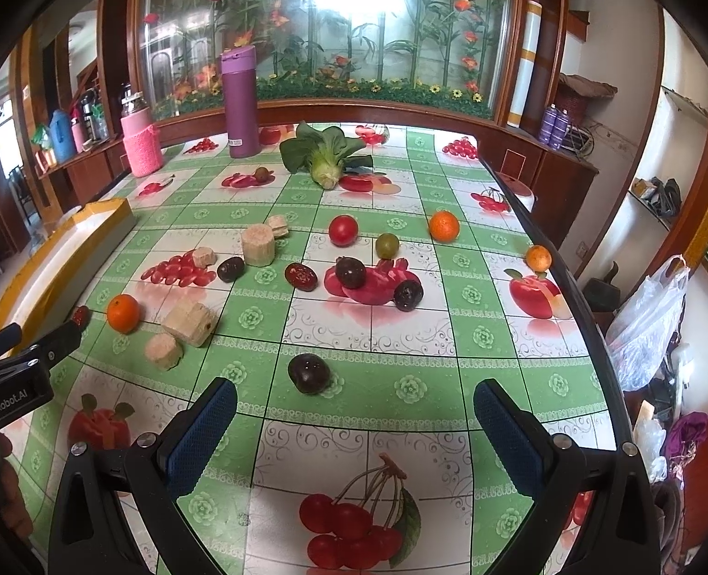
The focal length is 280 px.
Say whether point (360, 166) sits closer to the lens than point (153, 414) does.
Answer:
nope
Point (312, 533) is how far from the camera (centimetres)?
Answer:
approximately 11.3 cm
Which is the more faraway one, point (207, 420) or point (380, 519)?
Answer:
point (380, 519)
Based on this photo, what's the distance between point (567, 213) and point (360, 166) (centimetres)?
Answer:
approximately 140.3 cm
